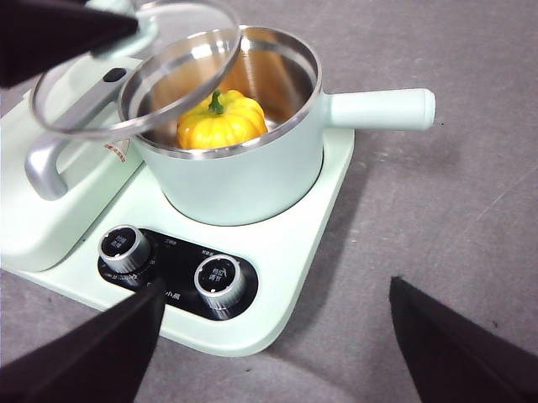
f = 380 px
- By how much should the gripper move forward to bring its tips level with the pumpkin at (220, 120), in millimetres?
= 208
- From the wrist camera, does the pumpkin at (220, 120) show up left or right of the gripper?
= left
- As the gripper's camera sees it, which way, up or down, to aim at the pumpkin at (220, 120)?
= up
